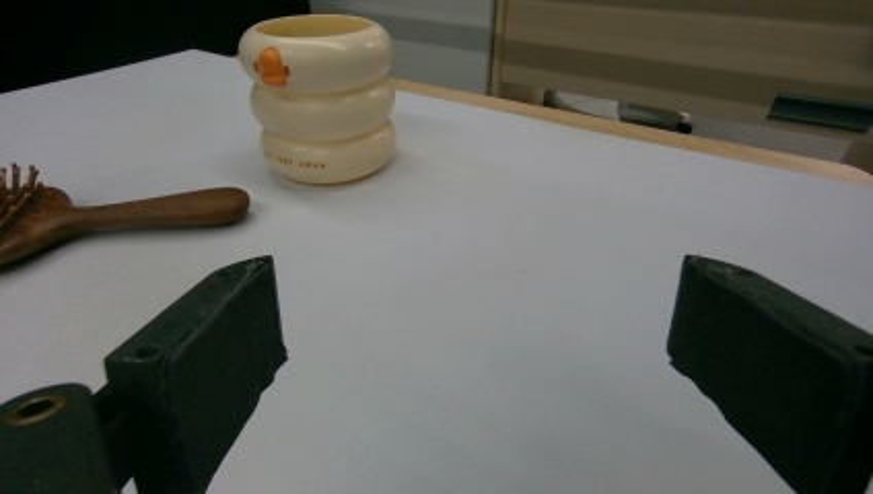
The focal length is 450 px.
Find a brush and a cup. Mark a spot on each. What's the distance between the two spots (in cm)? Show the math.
Brush: pixel (40, 217), depth ~ 25.5 cm
Cup: pixel (316, 58), depth ~ 27.0 cm
Gap in the image plane ~ 18.3 cm
Depth gap = 27.0 - 25.5 = 1.5 cm
Distance = sqrt(gap in the image plane**2 + depth gap**2) = sqrt(18.3**2 + 1.5**2) = 18.4 cm
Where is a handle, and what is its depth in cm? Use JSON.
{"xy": [211, 206], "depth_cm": 27.1}
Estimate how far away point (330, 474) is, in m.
0.158
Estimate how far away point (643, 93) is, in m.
1.324
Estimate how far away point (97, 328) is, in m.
0.212
